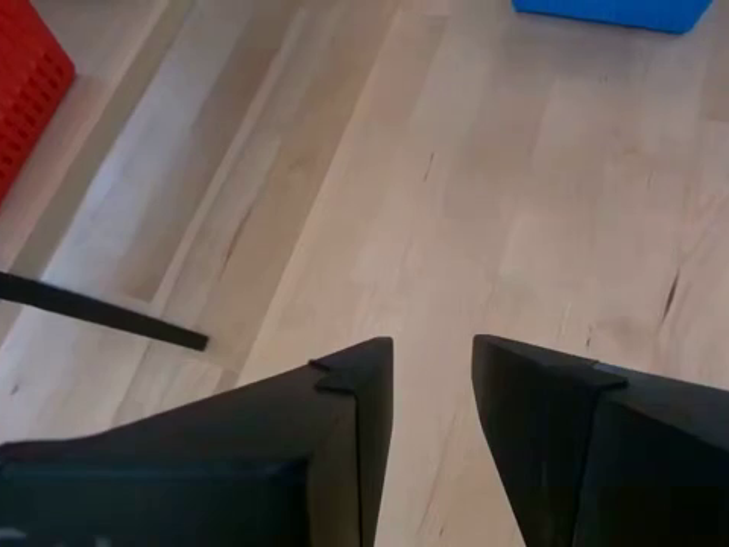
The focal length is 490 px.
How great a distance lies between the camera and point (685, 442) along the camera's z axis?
0.045 m

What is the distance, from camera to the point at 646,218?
0.294 metres

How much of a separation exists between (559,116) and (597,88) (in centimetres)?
3.5

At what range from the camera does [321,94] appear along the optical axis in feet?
1.296

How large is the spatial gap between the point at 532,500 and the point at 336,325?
9.39 inches

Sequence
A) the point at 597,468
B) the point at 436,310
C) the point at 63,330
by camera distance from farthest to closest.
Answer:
the point at 63,330
the point at 436,310
the point at 597,468

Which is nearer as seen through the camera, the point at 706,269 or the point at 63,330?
the point at 706,269

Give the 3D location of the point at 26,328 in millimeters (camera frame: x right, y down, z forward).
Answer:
(-246, 41, 364)

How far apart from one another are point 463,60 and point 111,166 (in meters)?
0.299

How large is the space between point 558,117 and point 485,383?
296 mm

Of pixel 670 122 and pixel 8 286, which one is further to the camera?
pixel 670 122

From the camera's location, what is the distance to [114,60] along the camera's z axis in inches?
9.57

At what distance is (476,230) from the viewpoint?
316mm

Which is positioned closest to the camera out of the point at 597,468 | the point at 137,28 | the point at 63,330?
the point at 597,468

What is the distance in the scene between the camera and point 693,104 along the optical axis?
1.045 ft

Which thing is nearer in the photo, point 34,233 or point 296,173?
point 34,233

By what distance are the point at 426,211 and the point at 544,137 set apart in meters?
0.097

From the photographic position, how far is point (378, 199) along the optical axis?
0.342 meters

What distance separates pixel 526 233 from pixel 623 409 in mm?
268

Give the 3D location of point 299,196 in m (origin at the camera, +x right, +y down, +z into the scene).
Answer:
(-0.046, -0.055, 0.358)

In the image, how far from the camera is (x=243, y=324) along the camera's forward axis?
1.070 ft

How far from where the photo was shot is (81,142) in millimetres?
222

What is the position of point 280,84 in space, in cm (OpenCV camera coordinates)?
(-6.9, -15.7, 41.1)
